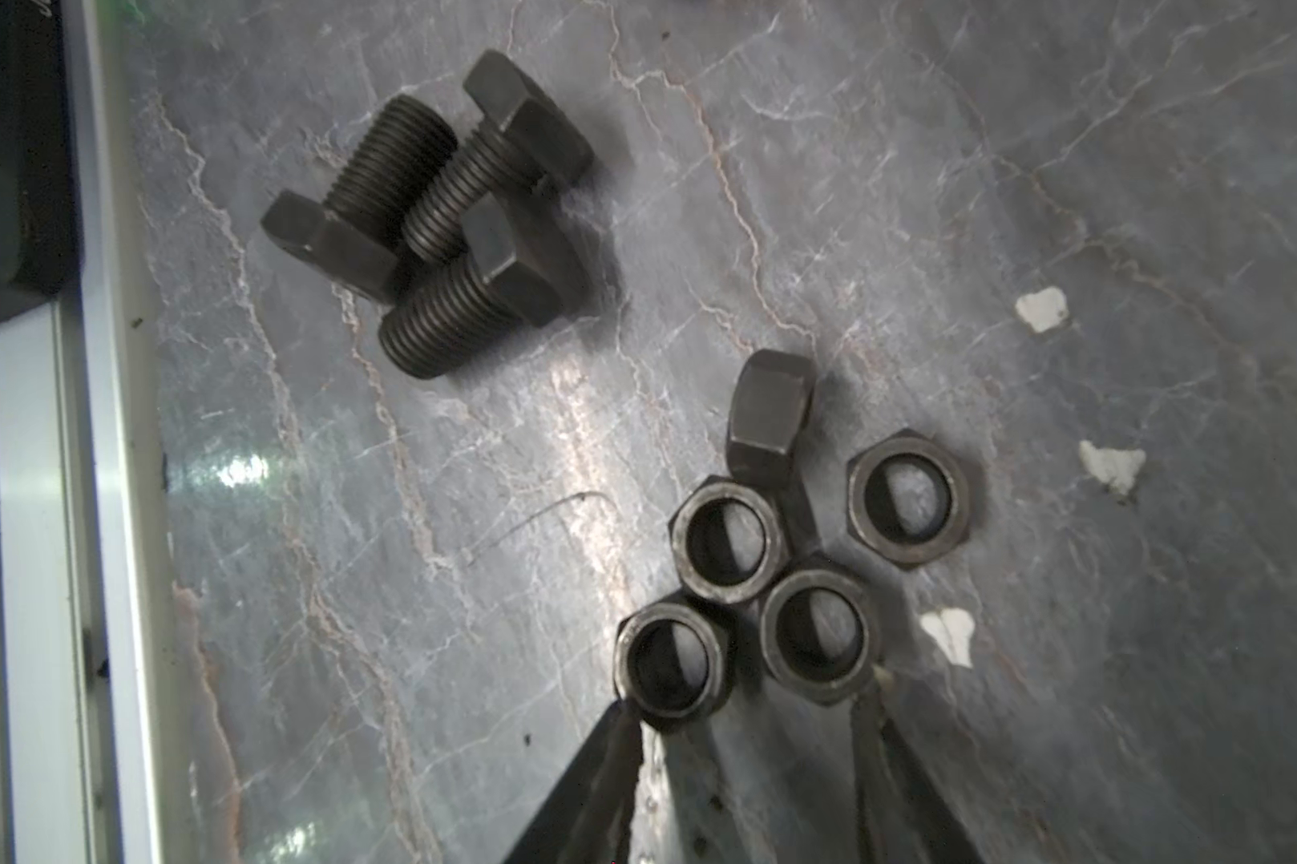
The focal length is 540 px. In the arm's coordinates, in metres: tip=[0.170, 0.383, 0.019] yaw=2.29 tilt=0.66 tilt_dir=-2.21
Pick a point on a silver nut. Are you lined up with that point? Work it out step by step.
Silver nut: at (711, 574)
Spot straight below the gripper: (739, 722)
Gap right in the picture ≈ -0.004 m
Gap up in the picture ≈ 0.026 m
Picture right, in the arm's axes = (cos(yaw), sin(yaw)) = (cos(2.29), sin(2.29)) = (-0.659, 0.752)
Picture up, in the arm's axes = (-sin(yaw), cos(yaw)) = (-0.752, -0.659)
Move = gap right × picture right + gap up × picture up = -0.004 × (-0.659, 0.752) + 0.026 × (-0.752, -0.659) = (-0.017, -0.020) m
Goal = tip + move = (0.170, 0.383) + (-0.017, -0.020) = (0.153, 0.363) m
Length of the move = √((-0.017)² + (-0.020)²) = 0.026 m
Lined up (within 0.02 m)? 0.026 ≥ 0.02, so no
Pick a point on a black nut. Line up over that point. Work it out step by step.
Black nut: at (769, 470)
Spot straight below the gripper: (739, 722)
Gap right in the picture ≈ 0.008 m
Gap up in the picture ≈ 0.044 m
Picture right, in the arm's axes = (cos(yaw), sin(yaw)) = (cos(2.29), sin(2.29)) = (-0.659, 0.752)
Picture up, in the arm's axes = (-sin(yaw), cos(yaw)) = (-0.752, -0.659)
Move = gap right × picture right + gap up × picture up = 0.008 × (-0.659, 0.752) + 0.044 × (-0.752, -0.659) = (-0.038, -0.023) m
Goal = tip + move = (0.170, 0.383) + (-0.038, -0.023) = (0.132, 0.360) m
Length of the move = √((-0.038)² + (-0.023)²) = 0.044 m
Lined up before the move (within 0.02 m)? 0.044 ≥ 0.02, so no
